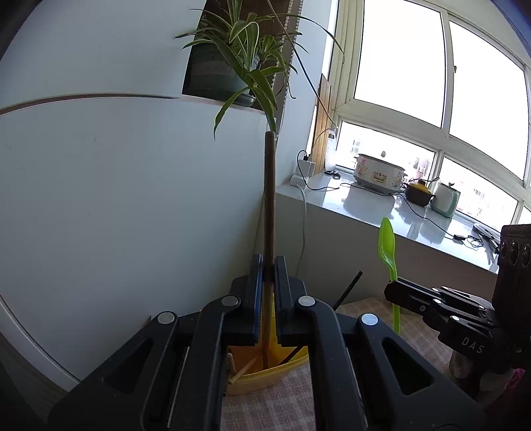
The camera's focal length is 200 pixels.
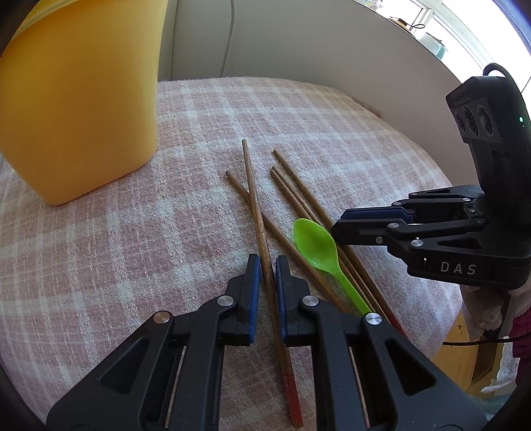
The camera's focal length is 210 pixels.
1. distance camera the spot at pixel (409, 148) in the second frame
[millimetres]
271
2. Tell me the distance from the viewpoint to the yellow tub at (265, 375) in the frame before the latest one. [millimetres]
161
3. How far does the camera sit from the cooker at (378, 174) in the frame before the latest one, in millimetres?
816
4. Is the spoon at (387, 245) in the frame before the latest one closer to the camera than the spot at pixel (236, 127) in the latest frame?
Yep.
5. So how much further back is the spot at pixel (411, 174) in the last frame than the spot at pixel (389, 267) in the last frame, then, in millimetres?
82
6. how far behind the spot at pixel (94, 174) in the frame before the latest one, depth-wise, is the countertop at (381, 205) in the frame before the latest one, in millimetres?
492
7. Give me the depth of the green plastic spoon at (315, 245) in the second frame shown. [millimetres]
139
